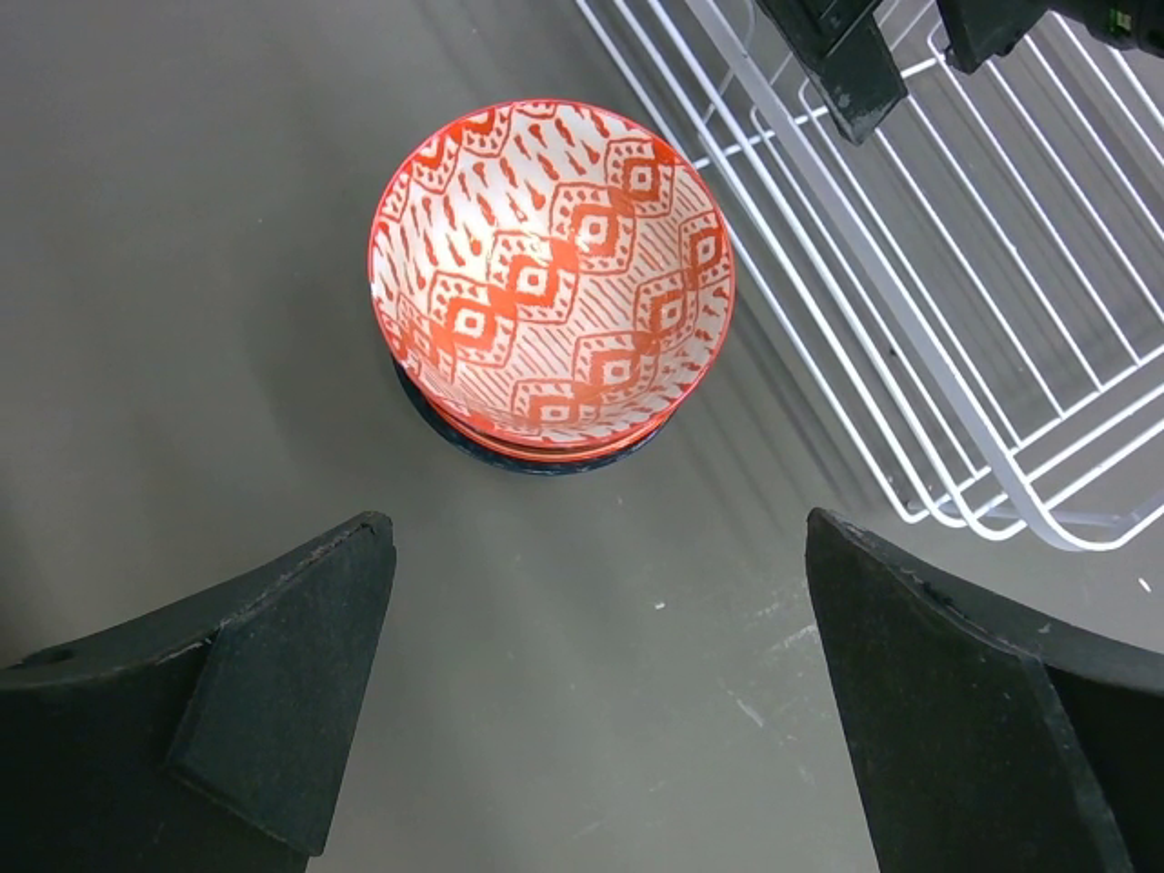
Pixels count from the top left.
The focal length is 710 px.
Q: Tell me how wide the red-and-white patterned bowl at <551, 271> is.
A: 0.117 m
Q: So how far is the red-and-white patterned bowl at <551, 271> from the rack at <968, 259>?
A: 0.241 m
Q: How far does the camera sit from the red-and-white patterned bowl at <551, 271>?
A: 0.272 m
